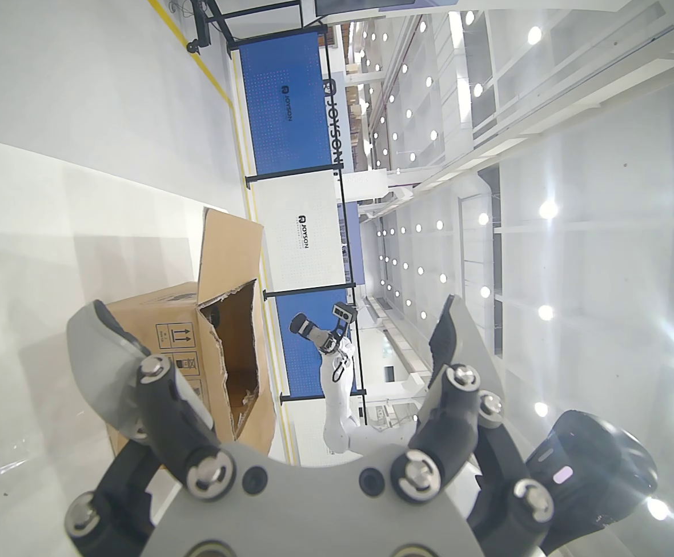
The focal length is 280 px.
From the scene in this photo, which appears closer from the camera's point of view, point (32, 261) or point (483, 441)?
point (483, 441)

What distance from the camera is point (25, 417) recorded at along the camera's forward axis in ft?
0.764

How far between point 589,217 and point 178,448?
4574 millimetres

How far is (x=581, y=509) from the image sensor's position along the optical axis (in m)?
0.442

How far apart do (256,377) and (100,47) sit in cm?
163.8

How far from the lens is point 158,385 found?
6.8cm

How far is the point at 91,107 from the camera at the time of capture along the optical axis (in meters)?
1.038

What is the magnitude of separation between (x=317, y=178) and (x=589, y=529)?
10.557 feet

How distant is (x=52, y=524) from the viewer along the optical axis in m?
0.231

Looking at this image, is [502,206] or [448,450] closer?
[448,450]

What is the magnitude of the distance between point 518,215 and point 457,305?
510.9 cm

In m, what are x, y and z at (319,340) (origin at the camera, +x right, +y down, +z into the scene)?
(-0.047, 0.167, 0.734)

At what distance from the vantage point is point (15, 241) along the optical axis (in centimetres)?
24.6

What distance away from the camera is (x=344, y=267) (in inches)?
130.83

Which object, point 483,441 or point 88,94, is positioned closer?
point 483,441

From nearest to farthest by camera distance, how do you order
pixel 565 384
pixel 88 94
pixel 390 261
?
pixel 88 94 < pixel 565 384 < pixel 390 261

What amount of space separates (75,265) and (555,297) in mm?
4909

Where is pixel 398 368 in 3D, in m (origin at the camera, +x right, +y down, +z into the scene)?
(1.458, 2.119, 6.486)

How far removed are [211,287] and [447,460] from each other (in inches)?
13.63

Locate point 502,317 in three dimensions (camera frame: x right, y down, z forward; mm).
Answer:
(2864, 668, 4872)

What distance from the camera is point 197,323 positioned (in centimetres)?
32.3

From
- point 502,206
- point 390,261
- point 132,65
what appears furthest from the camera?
point 390,261

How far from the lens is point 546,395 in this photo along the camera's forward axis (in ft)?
13.511
